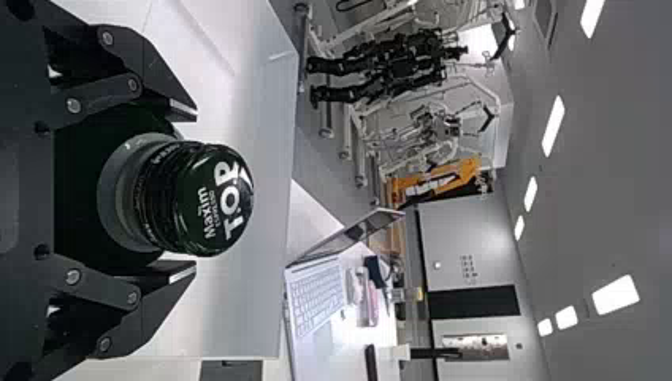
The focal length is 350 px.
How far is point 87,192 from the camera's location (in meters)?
0.120

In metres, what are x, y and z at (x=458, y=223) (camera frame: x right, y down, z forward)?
(2.434, 0.698, 7.082)

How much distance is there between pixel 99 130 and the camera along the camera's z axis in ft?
0.411

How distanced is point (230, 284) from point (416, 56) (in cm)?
262.4

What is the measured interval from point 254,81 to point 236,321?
0.908ft

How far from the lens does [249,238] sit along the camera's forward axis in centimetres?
33.6

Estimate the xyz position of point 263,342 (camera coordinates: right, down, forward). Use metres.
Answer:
(-0.066, 0.131, 0.294)

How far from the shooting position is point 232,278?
32.1 cm

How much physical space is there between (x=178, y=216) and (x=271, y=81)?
33.5cm

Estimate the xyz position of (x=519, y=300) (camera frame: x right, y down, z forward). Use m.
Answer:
(3.396, 2.125, 6.508)

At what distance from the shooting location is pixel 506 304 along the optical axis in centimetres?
653.9

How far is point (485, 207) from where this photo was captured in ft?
23.076

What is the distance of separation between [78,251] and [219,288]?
20.7 cm

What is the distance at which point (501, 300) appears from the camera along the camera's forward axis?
6584mm

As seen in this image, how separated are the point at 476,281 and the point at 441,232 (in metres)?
1.159

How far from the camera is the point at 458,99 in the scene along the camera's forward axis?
182.46 inches

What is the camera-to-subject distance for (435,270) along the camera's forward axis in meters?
6.973
